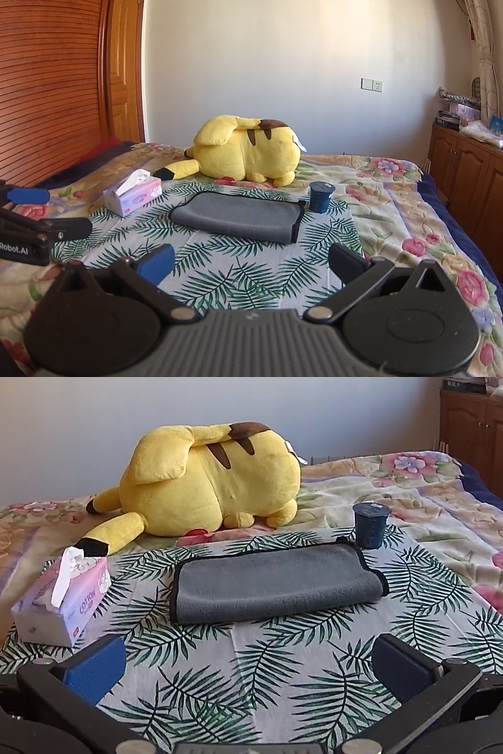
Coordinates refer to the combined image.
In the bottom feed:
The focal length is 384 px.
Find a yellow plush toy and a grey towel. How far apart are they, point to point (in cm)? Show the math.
Yellow plush toy: pixel (207, 486), depth ≈ 76.3 cm
Grey towel: pixel (274, 586), depth ≈ 53.1 cm
Offset across the image ≈ 21.5 cm
Depth offset = 76.3 − 53.1 = 23.2 cm
Straight-line distance = √(offset across the image² + depth offset²) = √(21.5² + 23.2²) = 31.6 cm
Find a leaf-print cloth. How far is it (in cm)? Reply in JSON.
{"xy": [248, 671], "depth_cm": 40.2}
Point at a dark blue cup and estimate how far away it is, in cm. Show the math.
Pixel: (372, 527)
Edge pixels: (372, 501), (372, 549)
Apparent span = 549 − 501 = 48 px
True span ≈ 8.4 cm
Distance = focal length × true span ÷ apparent span = 384 × 8.4 ÷ 48 = 67.2 cm
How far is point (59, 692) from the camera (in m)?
0.076
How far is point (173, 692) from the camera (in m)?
0.375
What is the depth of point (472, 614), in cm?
45.6
